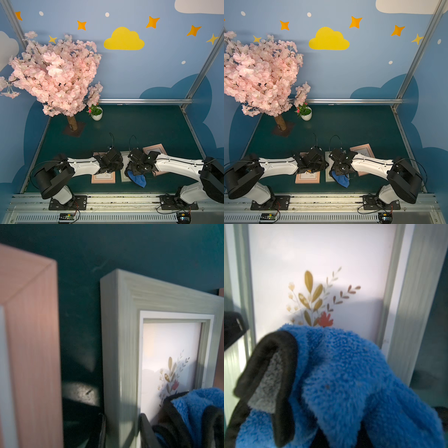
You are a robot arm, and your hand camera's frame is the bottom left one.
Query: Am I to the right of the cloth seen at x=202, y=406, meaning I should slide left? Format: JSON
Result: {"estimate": false}
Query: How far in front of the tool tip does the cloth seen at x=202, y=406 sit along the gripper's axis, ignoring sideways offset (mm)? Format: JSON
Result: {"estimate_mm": 7}
